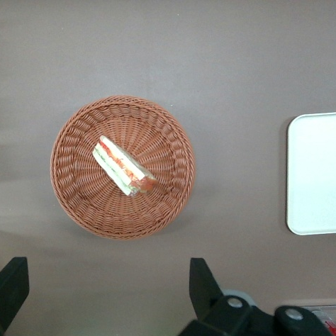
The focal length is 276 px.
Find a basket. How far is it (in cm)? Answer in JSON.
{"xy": [73, 193], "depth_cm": 59.5}
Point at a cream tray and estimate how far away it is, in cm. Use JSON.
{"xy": [325, 173], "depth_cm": 59.6}
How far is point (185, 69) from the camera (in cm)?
57.5
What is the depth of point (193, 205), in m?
0.618
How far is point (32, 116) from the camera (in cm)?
60.1
